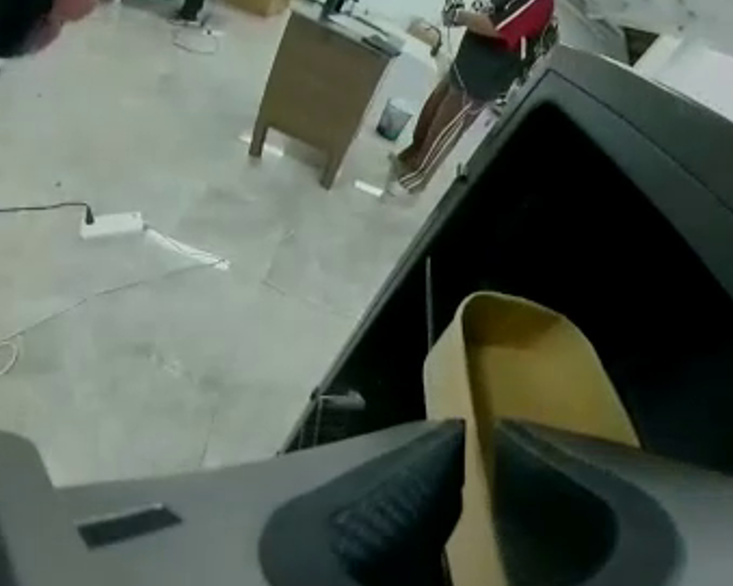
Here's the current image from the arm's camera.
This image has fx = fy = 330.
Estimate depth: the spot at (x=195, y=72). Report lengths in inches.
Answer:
about 77.9 inches
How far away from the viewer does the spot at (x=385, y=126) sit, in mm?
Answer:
about 2303 millimetres
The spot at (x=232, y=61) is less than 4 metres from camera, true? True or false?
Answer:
true
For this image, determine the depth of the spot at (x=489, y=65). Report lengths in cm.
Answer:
about 129.9 centimetres
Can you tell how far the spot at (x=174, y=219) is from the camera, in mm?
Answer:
about 1255 millimetres
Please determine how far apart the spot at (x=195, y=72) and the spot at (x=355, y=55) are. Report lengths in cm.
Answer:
about 150.3 centimetres
